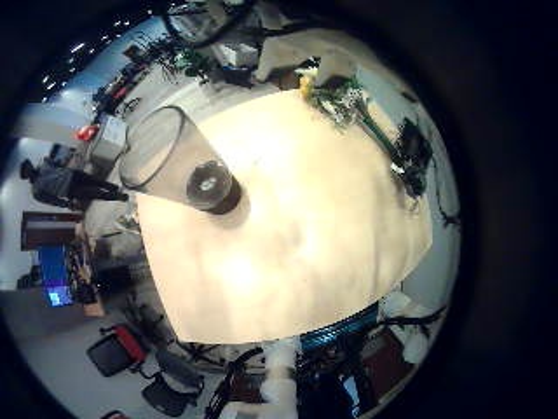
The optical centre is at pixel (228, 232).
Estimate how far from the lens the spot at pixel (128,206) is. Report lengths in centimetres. The spot at pixel (128,206) sits about 145.7 cm away.
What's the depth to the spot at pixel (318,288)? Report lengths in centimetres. Roughly 27.8 cm from the viewpoint.
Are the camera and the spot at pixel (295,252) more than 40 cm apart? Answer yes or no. No.
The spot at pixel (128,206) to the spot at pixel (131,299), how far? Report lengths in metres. Looks like 1.373 m.
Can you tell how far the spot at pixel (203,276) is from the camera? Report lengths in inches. The depth is 14.9 in.
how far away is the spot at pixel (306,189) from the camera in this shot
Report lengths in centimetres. Maybe 29.0 cm.
